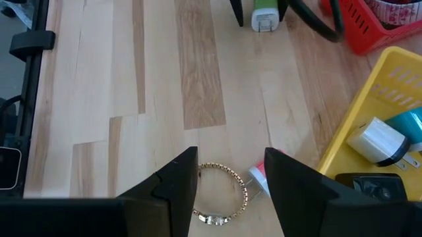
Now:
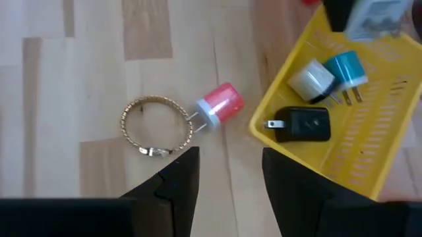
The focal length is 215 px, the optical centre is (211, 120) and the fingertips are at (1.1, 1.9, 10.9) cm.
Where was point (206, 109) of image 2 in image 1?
[259, 177]
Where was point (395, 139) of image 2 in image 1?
out of view
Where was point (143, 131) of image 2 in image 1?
[202, 197]
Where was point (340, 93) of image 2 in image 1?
[417, 154]
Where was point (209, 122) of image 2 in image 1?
[262, 189]
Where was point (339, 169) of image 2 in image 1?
out of view
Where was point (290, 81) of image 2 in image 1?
[351, 141]
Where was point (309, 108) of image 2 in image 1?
[376, 174]
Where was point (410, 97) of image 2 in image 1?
out of view
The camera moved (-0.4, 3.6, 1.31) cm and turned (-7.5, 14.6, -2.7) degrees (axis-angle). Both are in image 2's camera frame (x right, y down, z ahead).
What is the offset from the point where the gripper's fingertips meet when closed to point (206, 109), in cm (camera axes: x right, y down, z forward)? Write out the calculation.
In image 1: (259, 177)
Lens distortion: small
With the camera's turn undone = (259, 177) rotated by (7.5, -14.6, 2.7) degrees = (201, 148)
Parallax in y = 148 − 109 = 39 px
Pixels from centre = 148 − 120 = 28 px
Depth = (focal length × move down − pixels from centre × move ahead) ÷ parallax = (215 × 3.6 − 28 × 1.31) ÷ 39 = (774 − 36.68) ÷ 39 = 737.32 ÷ 39 = 18.9 cm
Right of the camera = (x − centre x) × depth ÷ focal length = (206 − 211) × 18.9 ÷ 215 = -0.4 cm
Down from the camera = (y − centre y) × depth ÷ focal length = (109 − 120) × 18.9 ÷ 215 = -1.0 cm
From the fingertips = (right, down, depth) − fingertips = (-0.4, -1.0, 18.9) − (1.1, 1.9, 10.9) = (-1.5, -2.9, 8.0) cm
Is that point where the fingertips would close? no
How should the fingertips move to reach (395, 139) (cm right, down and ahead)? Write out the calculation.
In image 1: out of view, so can't triangulate
Depth by eye ≈ 17.2 cm
Right of the camera ≈ 14.9 cm
Down from the camera ≈ 1.6 cm
From the fingertips = (right, down, depth) − fingertips = (14.9, 1.6, 17.2) − (1.1, 1.9, 10.9) = (13.8, -0.3, 6.3) cm
Is that point where the fingertips would close? no
